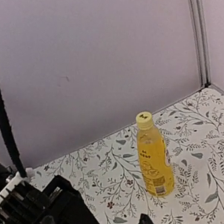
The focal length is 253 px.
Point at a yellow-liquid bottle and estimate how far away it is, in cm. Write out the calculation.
Location: (153, 159)
Edges: (138, 158), (165, 151)
Size in the image = √((165 − 138)² + (158 − 151)²) = 28 px
Physical size ≈ 5.3 cm
Distance from the camera = focal length × physical size ÷ size in the image = 253 × 5.3 ÷ 28 = 47.9 cm
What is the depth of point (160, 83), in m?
0.80
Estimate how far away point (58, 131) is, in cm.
76.9
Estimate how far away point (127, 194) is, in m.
0.57
